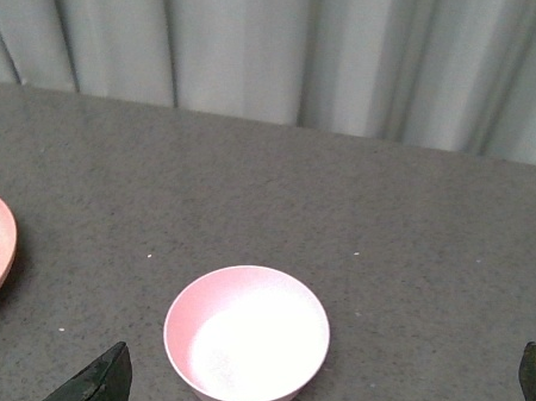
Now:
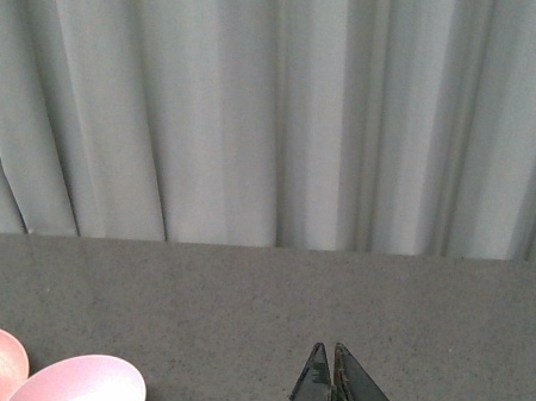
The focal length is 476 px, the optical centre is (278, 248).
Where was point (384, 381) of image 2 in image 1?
[402, 287]
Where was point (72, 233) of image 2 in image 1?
[70, 89]
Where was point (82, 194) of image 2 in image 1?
[82, 43]
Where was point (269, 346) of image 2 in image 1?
[281, 237]
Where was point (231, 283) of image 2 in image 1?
[244, 162]
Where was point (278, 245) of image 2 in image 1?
[299, 125]
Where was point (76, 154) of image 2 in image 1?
out of view
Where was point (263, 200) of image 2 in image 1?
[289, 69]
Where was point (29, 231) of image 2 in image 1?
[22, 81]
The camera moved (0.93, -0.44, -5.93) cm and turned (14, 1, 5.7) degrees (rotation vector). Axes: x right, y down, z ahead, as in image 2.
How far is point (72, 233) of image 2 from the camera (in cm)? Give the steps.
Match in image 1: (70, 89)
Lens distortion: small
With the camera's turn undone = (70, 89) rotated by (-14, -1, -5.7) degrees = (61, 231)
Shift in x = 61 - 72 = -11 px
Pixels from centre = 61 - 278 = -217 px
Depth = (focal length × move right - pixels from centre × move ahead) / shift = (476 × 0.93 - (-217) × (-5.93)) / (-11) = (442.68 - 1286.81) / (-11) = -844.13 / (-11) = 76.7 cm
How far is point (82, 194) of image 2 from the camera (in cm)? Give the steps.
Match in image 1: (82, 43)
Lens distortion: small
With the camera's turn undone = (82, 43) rotated by (-14, -1, -5.7) degrees = (73, 188)
Shift in x = 73 - 82 = -9 px, too small to triangulate
Depth by eye ≈ 73.4 cm
